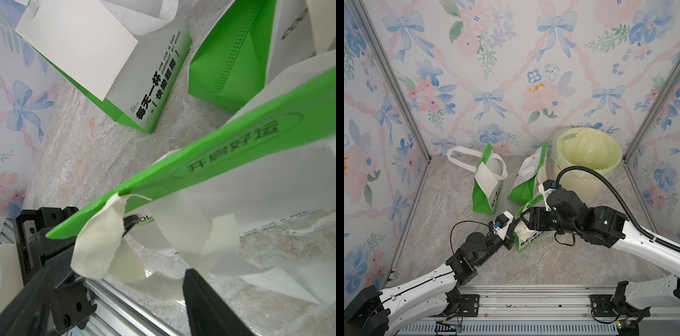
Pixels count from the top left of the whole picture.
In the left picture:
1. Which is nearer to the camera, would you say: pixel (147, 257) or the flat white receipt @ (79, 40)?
The flat white receipt @ (79, 40)
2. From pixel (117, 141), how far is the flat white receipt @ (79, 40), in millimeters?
241 millimeters
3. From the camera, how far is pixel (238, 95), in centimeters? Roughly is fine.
31 centimeters
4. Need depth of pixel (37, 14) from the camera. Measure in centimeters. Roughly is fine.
19 centimeters
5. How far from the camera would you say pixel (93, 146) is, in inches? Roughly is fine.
19 inches
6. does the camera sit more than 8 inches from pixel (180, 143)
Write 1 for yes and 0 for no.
1
